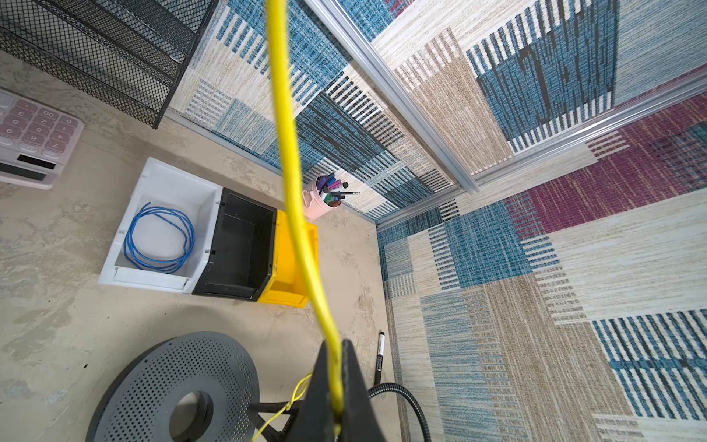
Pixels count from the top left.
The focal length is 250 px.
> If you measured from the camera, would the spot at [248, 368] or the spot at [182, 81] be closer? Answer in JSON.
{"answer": "spot at [248, 368]"}
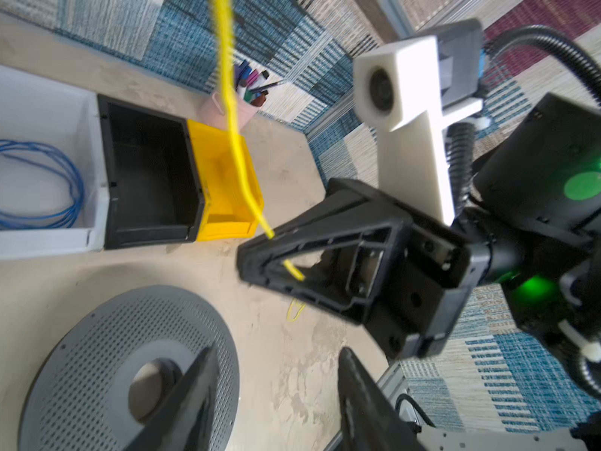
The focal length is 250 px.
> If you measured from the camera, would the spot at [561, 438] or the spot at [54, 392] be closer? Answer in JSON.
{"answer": "spot at [54, 392]"}
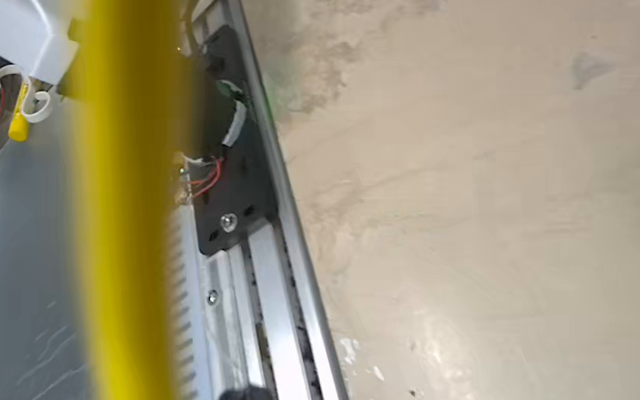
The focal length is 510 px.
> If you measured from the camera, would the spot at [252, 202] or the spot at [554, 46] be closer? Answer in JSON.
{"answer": "spot at [554, 46]"}
